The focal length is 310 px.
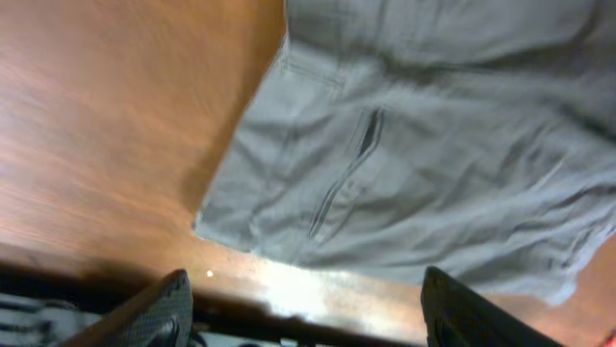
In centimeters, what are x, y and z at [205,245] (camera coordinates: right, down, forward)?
(-8.8, 6.0, 26.4)

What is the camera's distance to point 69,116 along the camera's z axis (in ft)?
0.662

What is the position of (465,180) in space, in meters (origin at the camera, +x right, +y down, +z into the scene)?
(0.158, 0.007, 0.315)

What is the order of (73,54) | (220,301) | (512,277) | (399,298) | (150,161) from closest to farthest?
(73,54) → (150,161) → (220,301) → (399,298) → (512,277)

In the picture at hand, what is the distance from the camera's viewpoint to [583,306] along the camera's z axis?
48.1 centimetres

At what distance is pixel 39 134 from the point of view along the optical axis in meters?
0.201

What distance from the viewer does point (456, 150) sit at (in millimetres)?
298

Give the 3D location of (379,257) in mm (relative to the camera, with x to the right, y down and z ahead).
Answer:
(68, 81, 302)

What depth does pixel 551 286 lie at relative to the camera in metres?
0.432

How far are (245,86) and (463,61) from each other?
18.4 centimetres

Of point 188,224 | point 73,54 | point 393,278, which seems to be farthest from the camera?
point 393,278

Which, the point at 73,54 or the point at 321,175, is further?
the point at 321,175

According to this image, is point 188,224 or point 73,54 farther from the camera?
point 188,224

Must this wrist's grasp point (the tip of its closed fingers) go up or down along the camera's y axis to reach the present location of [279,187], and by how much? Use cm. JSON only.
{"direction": "up", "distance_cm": 2.3}

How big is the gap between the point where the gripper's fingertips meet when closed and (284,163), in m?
0.166

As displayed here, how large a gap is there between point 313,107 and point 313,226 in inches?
4.00

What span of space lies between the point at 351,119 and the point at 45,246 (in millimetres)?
251

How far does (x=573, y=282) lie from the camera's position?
442 millimetres

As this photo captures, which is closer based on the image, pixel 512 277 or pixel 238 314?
pixel 238 314

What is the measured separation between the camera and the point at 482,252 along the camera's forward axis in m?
0.364

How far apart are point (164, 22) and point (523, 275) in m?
0.480

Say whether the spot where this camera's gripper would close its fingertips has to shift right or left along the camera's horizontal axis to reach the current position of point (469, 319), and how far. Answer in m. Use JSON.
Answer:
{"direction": "right", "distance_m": 0.037}

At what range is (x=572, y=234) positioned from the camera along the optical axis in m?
0.400

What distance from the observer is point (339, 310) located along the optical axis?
337mm

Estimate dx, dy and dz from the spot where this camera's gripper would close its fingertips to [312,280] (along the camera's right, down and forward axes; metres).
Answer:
(0.004, 0.071, 0.215)

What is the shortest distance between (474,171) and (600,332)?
0.475m

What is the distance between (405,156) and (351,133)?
0.060 meters
